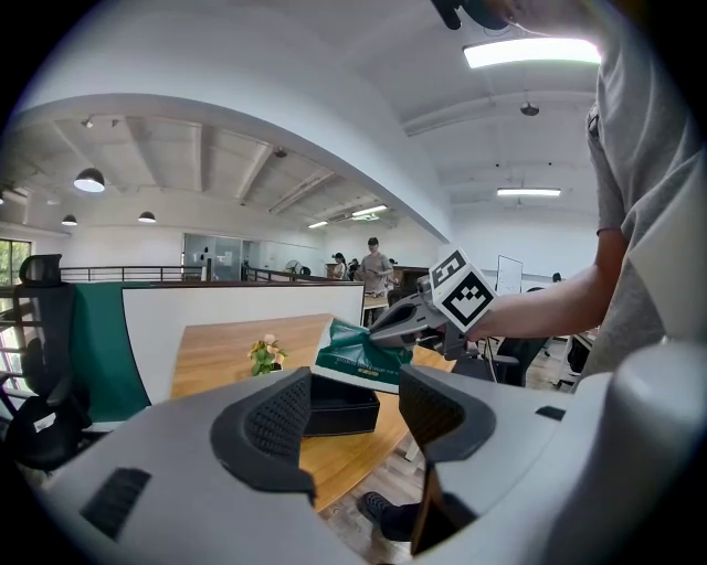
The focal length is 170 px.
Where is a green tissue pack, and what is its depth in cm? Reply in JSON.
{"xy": [347, 358], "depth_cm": 22.9}
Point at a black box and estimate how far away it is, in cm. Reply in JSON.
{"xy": [345, 408], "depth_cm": 28.7}
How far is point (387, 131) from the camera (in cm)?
181.6
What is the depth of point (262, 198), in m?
4.809
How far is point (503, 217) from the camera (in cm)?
321.2
